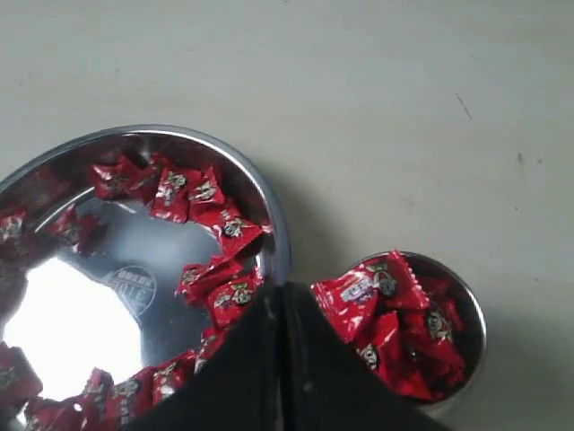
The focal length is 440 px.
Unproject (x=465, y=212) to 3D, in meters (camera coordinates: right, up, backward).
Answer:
(0.119, -0.010, -0.294)

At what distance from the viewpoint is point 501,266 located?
273 mm

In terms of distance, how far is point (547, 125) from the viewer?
12.53 inches

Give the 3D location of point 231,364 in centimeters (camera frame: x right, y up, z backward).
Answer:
(-0.9, -2.9, -7.7)

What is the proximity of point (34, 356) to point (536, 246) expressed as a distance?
12.70 inches

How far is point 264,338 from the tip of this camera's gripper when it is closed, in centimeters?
3.4

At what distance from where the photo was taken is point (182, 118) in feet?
1.233

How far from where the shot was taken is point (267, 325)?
9.1 centimetres

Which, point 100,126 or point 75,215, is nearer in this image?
point 75,215

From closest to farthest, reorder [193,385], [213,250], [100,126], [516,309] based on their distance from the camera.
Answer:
[193,385]
[516,309]
[213,250]
[100,126]

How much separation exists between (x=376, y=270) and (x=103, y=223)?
0.223 metres

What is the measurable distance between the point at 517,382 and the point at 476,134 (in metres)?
0.168

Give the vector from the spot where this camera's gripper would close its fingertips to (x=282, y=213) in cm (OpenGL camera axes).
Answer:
(-0.2, 2.2, -15.1)

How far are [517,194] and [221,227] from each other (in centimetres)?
19.7

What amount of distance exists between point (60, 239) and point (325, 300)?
217mm

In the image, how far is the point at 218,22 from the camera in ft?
1.413

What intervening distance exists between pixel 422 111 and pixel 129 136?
0.221m

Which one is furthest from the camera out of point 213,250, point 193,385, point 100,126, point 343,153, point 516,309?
point 100,126

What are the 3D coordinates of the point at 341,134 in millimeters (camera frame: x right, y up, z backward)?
(43, 49, -342)

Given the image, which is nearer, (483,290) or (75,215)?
(483,290)

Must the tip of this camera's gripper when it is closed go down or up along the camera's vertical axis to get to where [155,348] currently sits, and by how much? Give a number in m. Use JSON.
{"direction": "down", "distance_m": 0.061}

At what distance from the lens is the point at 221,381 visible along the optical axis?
7.2cm

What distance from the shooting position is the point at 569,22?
363 mm

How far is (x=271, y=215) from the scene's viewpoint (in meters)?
0.270

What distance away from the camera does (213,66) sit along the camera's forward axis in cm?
40.2

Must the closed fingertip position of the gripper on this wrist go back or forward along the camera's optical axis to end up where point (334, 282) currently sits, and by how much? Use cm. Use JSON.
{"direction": "forward", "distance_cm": 7.4}

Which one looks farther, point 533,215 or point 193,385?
point 533,215
